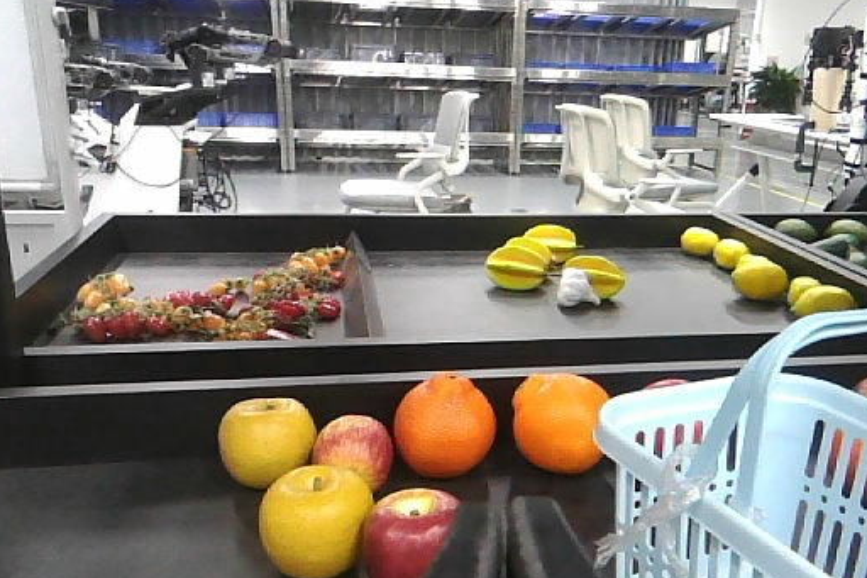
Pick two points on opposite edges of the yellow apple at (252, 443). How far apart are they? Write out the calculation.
Physical size ≈ 7.7 cm
Edges: (219, 443), (312, 443)
Size in the image = 312 − 219 = 93 px
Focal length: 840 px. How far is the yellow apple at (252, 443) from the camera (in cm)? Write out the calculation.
Distance from the camera = focal length × physical size / size in the image = 840 × 7.7 / 93 = 69.5 cm
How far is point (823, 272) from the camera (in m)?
1.312
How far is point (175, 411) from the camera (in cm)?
76.9
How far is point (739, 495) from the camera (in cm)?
41.8
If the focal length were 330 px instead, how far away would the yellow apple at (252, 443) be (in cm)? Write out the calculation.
Distance from the camera = focal length × physical size / size in the image = 330 × 7.7 / 93 = 27.3 cm
